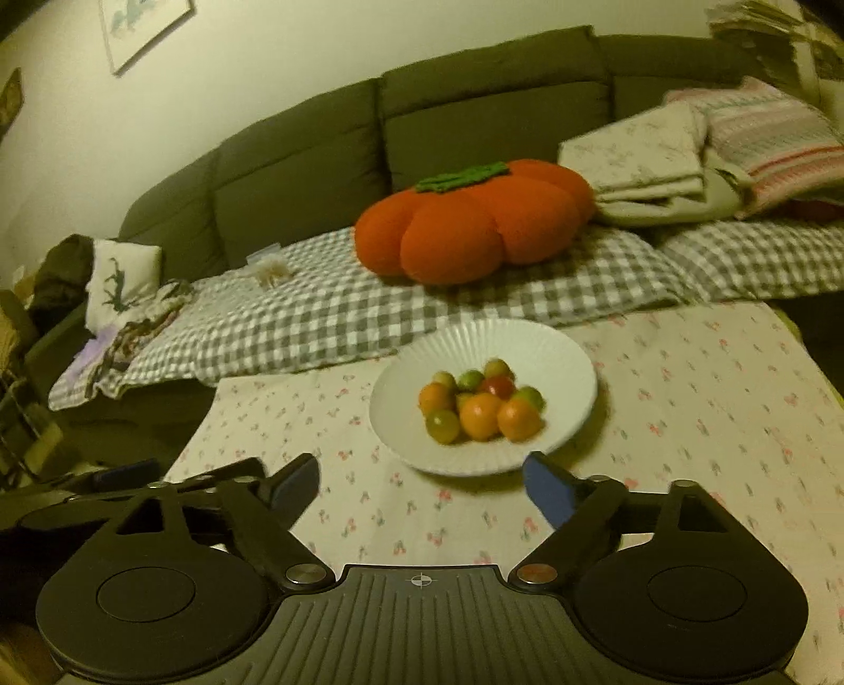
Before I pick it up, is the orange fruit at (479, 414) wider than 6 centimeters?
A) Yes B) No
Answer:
B)
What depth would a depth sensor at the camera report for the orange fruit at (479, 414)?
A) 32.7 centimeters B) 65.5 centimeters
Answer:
A)
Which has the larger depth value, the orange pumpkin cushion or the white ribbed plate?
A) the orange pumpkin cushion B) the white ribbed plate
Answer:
A)
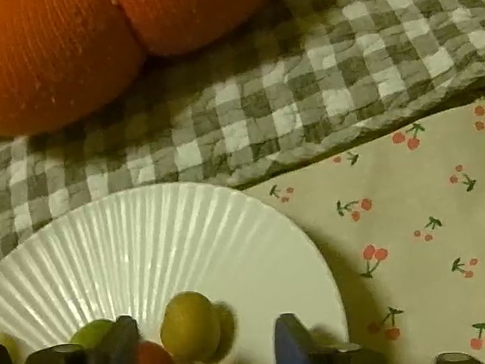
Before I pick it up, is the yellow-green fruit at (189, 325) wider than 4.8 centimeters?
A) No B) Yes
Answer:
A)
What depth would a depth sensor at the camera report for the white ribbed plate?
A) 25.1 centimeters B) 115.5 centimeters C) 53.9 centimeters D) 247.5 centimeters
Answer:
A)
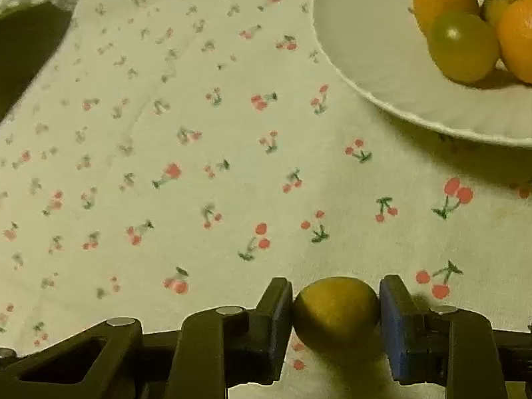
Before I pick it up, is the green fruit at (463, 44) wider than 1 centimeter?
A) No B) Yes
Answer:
B)
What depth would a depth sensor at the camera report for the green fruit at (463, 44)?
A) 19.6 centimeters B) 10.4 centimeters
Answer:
A)
